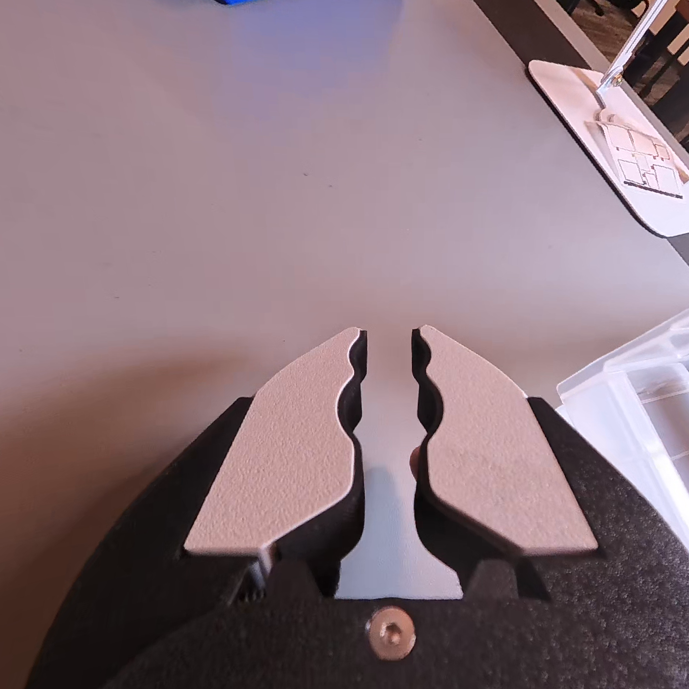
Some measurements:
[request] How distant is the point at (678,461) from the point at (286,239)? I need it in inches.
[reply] 9.9
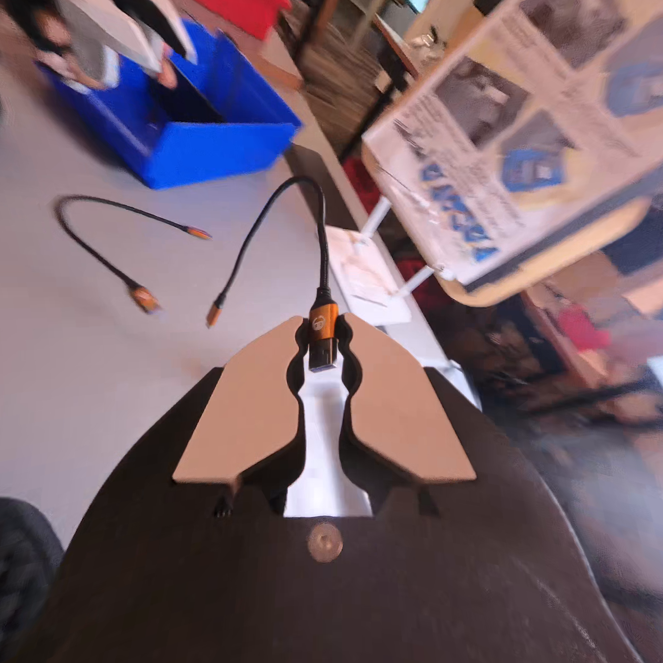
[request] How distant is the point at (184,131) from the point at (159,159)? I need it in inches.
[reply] 1.8
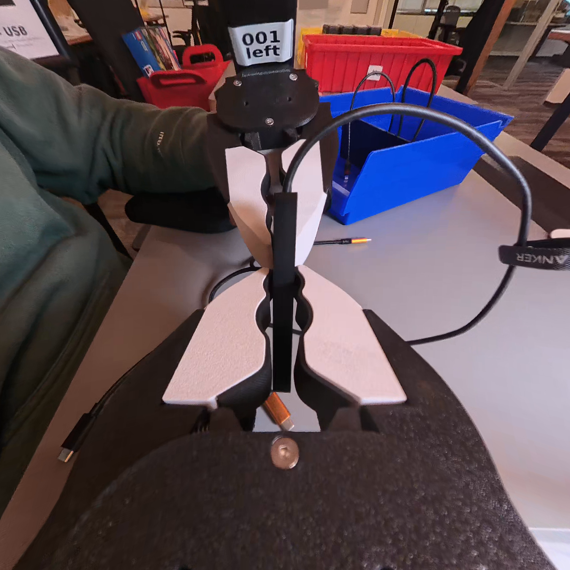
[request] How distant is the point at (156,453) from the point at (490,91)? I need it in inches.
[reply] 249.6
